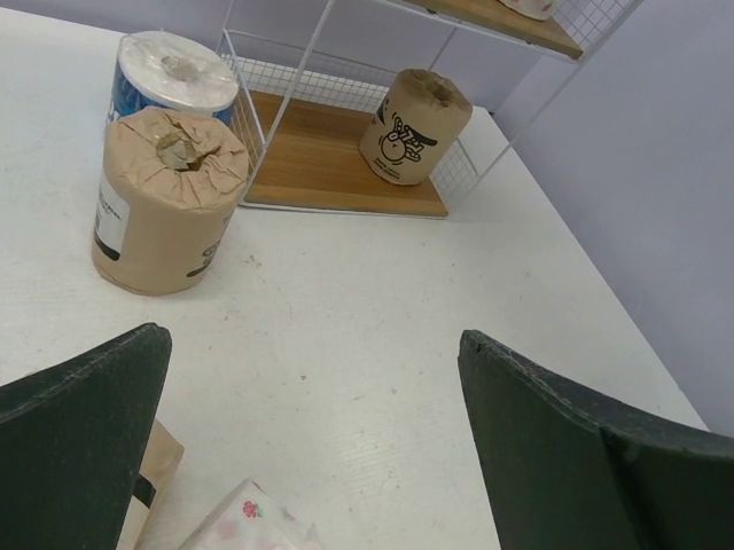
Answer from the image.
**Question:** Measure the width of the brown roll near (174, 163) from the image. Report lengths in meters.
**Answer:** 0.098 m.

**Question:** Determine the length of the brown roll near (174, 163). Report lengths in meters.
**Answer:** 0.147 m.

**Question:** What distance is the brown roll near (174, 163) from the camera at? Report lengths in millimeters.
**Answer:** 382 mm.

